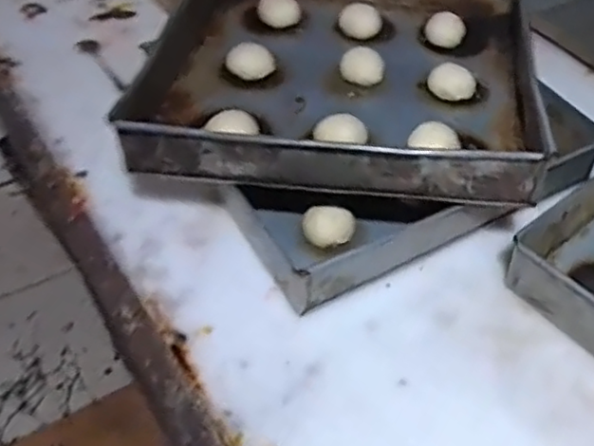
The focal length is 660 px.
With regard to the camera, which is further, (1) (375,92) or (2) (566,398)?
(1) (375,92)

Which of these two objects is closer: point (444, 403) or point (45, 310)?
point (444, 403)

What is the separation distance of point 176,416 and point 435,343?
0.235 metres

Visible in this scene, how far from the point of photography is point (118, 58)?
98.3 cm

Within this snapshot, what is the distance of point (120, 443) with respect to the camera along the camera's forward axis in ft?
4.928

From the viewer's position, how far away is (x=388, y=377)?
599mm

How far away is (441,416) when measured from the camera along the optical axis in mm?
578

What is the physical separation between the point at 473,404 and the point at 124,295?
0.347 meters

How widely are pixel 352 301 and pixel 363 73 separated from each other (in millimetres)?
275

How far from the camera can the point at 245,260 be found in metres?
0.684

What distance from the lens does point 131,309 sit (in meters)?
0.668

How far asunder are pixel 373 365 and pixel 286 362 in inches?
3.08

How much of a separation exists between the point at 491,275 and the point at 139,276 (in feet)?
1.150

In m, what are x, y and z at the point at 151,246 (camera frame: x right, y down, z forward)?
(-0.142, 0.022, 0.707)

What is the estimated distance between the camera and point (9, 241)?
2.024 metres

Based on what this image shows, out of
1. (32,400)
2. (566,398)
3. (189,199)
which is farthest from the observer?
(32,400)

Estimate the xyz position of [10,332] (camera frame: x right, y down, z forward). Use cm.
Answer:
(-64.6, 24.9, 168.9)

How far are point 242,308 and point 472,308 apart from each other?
0.222 metres

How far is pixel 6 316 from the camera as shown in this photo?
5.631ft

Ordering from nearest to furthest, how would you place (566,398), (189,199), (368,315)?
(566,398)
(368,315)
(189,199)

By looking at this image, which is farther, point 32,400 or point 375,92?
point 32,400

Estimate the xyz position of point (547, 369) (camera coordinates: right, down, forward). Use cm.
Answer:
(23.1, 13.6, 59.0)

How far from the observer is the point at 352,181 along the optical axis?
64.0 cm
